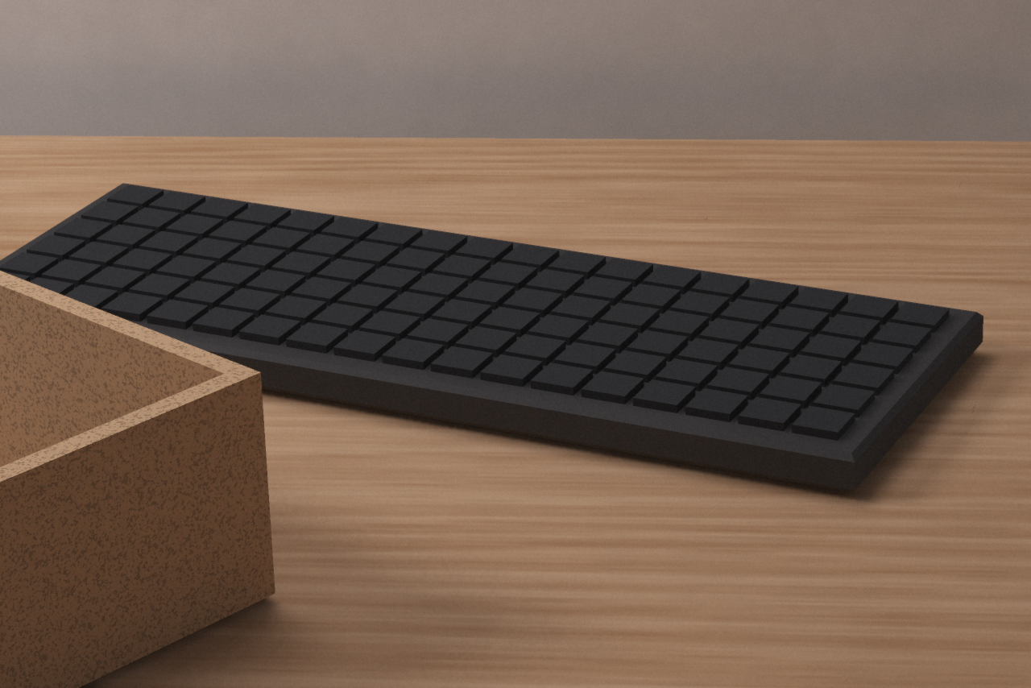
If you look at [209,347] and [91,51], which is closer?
[209,347]

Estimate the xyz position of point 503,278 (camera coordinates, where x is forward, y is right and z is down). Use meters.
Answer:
(1.237, -0.004, -0.024)

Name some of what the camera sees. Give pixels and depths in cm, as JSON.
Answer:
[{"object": "keyboard", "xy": [516, 332], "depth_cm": 119.4}]

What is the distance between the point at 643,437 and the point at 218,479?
0.562 ft

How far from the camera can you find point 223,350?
1.194 meters

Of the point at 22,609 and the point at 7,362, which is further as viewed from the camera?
the point at 7,362

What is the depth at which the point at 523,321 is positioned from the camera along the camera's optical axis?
47.21 inches

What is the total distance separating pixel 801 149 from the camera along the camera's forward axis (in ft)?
4.615

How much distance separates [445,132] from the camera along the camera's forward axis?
4.887 ft

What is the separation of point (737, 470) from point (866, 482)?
1.67 inches

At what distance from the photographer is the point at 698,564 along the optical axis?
1.067 meters

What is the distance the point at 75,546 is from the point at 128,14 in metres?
0.538

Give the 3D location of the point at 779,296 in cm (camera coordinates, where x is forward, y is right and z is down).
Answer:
(121.3, 9.4, -1.7)

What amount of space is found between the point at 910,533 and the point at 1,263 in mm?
382

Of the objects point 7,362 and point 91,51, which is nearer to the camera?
point 7,362

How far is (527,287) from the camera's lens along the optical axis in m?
1.231

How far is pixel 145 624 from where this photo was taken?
101.4 cm

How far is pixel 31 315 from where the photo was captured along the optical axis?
1.085 metres
